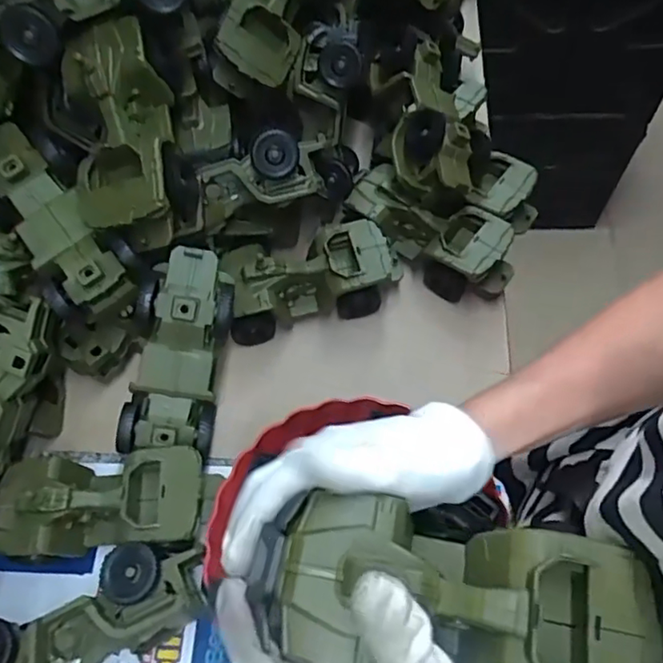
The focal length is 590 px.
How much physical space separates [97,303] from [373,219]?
11.10 inches

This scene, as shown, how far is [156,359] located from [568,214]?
1231mm

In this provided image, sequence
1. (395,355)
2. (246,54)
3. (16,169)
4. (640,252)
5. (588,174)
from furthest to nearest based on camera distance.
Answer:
1. (640,252)
2. (588,174)
3. (395,355)
4. (246,54)
5. (16,169)

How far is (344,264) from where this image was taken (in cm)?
61.5

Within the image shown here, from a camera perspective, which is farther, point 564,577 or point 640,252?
point 640,252

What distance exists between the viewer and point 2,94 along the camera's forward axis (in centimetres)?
50.9

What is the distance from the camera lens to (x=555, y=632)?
0.951 feet

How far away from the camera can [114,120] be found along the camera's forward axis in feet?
1.586

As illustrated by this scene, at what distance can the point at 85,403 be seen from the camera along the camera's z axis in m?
0.598

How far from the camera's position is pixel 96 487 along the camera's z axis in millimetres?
530

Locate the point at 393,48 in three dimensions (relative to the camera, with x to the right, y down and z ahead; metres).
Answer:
(0.064, -0.290, 0.607)

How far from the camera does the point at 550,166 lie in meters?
1.328

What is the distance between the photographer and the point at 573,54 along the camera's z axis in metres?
1.065

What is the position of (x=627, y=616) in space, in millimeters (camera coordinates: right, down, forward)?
(136, 131, 272)

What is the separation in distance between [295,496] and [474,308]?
1.259ft

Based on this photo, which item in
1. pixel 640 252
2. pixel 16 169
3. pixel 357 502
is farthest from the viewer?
pixel 640 252

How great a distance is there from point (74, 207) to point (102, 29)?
0.146m

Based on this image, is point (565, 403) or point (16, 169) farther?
point (16, 169)

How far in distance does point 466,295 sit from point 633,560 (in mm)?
377

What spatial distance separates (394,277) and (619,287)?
4.080 ft

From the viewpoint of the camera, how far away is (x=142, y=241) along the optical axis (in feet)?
1.641

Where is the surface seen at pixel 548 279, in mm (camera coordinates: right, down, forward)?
(606, -144, 1648)
